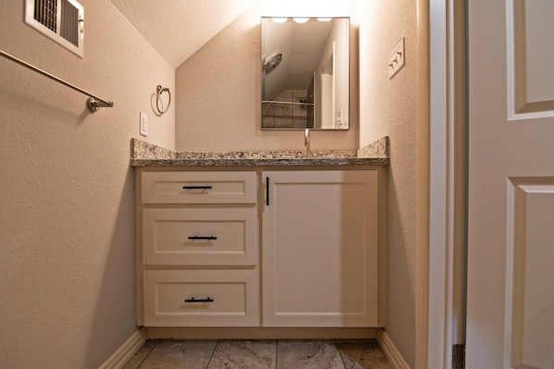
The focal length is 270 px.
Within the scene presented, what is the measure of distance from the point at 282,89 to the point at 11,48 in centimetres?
135

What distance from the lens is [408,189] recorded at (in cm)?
102

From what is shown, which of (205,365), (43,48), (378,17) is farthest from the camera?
(378,17)

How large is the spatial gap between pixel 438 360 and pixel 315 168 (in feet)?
2.77

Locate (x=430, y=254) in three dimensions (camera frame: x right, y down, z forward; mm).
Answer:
(516, 234, 878)

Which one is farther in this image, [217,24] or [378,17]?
[217,24]

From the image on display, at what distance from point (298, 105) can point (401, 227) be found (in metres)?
1.07

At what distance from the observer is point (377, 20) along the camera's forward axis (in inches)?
53.2

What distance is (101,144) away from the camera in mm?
1047

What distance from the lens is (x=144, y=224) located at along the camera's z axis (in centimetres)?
127

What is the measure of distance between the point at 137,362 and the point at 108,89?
116cm

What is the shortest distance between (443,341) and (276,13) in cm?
199

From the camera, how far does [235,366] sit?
1111mm

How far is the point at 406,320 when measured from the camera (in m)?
1.03

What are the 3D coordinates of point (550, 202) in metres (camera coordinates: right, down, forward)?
(0.77, 0.05, 0.73)

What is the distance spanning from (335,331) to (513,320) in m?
0.73

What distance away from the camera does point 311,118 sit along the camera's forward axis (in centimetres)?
180

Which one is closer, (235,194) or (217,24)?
(235,194)

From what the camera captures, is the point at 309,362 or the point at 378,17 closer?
the point at 309,362

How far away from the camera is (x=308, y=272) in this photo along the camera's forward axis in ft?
4.08

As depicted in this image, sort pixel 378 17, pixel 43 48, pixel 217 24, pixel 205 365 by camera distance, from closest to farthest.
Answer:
pixel 43 48 → pixel 205 365 → pixel 378 17 → pixel 217 24

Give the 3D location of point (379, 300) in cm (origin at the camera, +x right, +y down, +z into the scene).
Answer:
(48, 55, 124)

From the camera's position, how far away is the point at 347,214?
4.07ft
